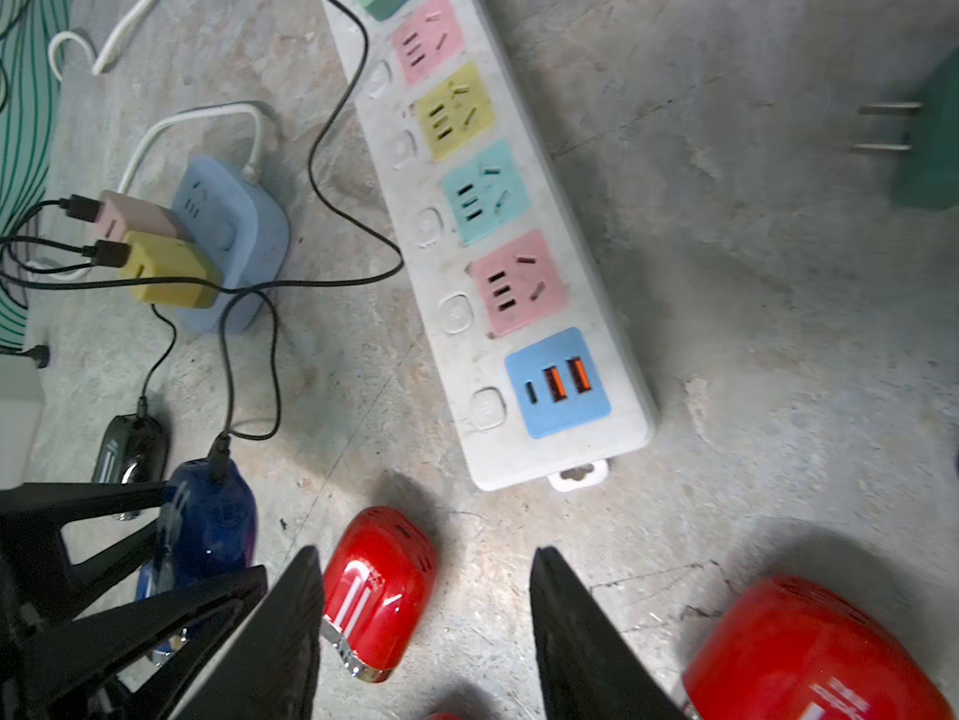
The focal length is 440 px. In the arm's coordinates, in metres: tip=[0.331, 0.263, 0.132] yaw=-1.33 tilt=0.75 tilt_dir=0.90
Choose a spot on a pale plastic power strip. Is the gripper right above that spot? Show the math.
Pale plastic power strip: pixel (476, 335)
Where the gripper would land: (540, 481)
Offset right in the image ≈ -0.027 m
Offset up in the image ≈ 0.056 m
Image right, in the arm's axes = (cos(yaw), sin(yaw)) = (cos(-1.33), sin(-1.33)) = (0.238, -0.971)
Image up, in the arm's axes = (-sin(yaw), cos(yaw)) = (0.971, 0.238)
Move = offset right × image right + offset up × image up = -0.027 × (0.238, -0.971) + 0.056 × (0.971, 0.238) = (0.048, 0.040) m
Goal = tip + move = (0.331, 0.263) + (0.048, 0.040) = (0.379, 0.303) m
Length of the move = √(0.048² + 0.040²) = 0.062 m
Lined up (within 0.02 m)? 0.062 ≥ 0.02, so no
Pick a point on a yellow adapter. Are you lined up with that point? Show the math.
Yellow adapter: pixel (161, 255)
Where the gripper would land: (540, 481)
Offset right in the image ≈ -0.212 m
Offset up in the image ≈ 0.102 m
Image right, in the arm's axes = (cos(yaw), sin(yaw)) = (cos(-1.33), sin(-1.33)) = (0.238, -0.971)
Image up, in the arm's axes = (-sin(yaw), cos(yaw)) = (0.971, 0.238)
Move = offset right × image right + offset up × image up = -0.212 × (0.238, -0.971) + 0.102 × (0.971, 0.238) = (0.049, 0.230) m
Goal = tip + move = (0.331, 0.263) + (0.049, 0.230) = (0.380, 0.493) m
Length of the move = √(0.049² + 0.230²) = 0.235 m
Lined up (within 0.02 m)? 0.235 ≥ 0.02, so no
